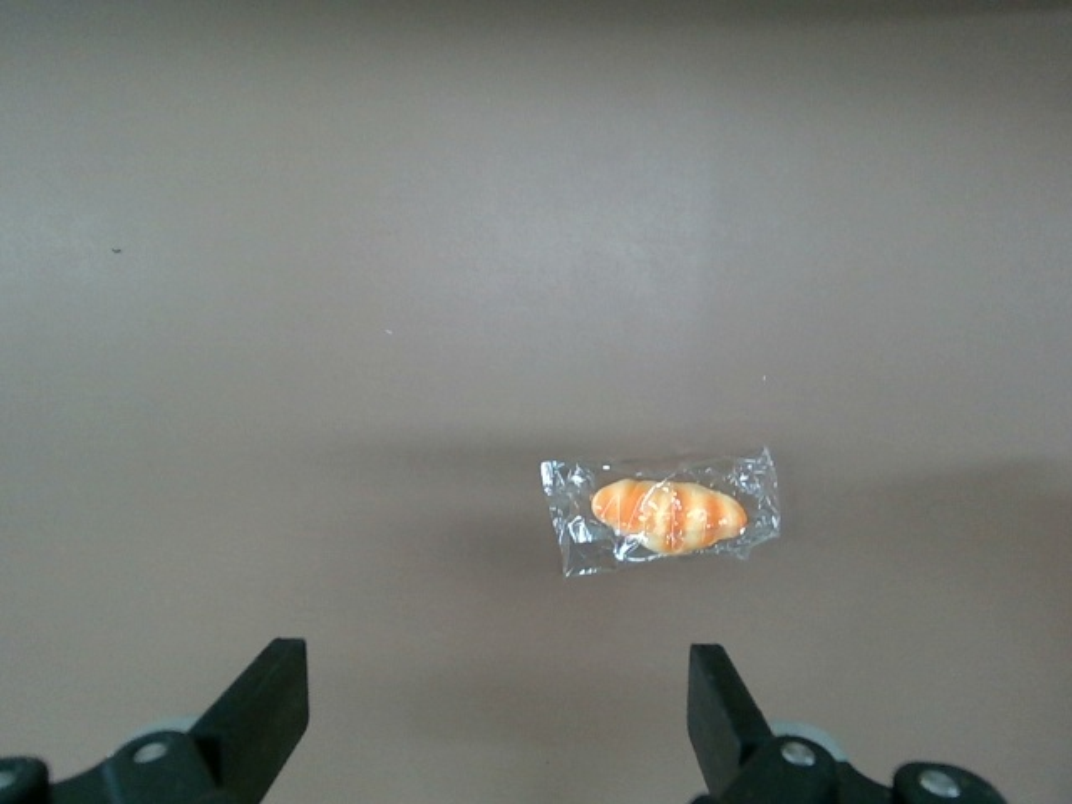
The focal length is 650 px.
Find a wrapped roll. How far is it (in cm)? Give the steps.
Pixel: (665, 513)
Edge pixels: (594, 515), (748, 521)
Span in the image = sqrt((748 - 594)**2 + (521 - 515)**2) = 154 px
Real span ~ 13.2 cm
Depth = focal length * real span / span in the image = 650 * 13.2 / 154 = 55.7 cm
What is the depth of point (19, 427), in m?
0.612
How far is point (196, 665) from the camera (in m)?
0.632
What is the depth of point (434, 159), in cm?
55.7
